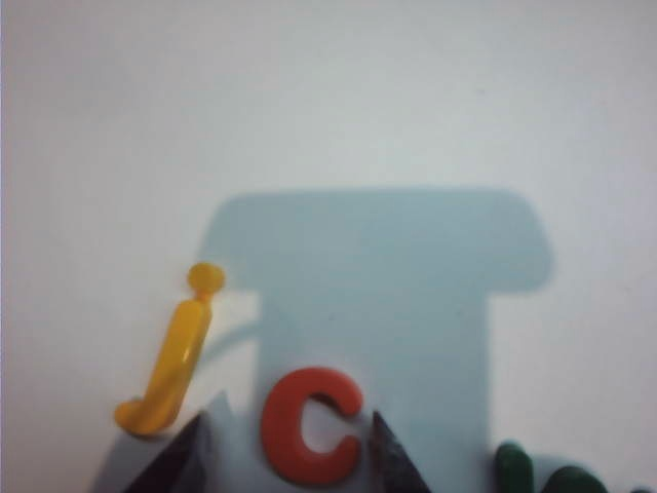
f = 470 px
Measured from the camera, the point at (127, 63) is 11.3cm away.
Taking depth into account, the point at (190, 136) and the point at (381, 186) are 4.6cm apart.
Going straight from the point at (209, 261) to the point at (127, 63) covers 5.3cm.
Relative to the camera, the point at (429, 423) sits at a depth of 9.3cm.
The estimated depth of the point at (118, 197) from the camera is 10.8cm.
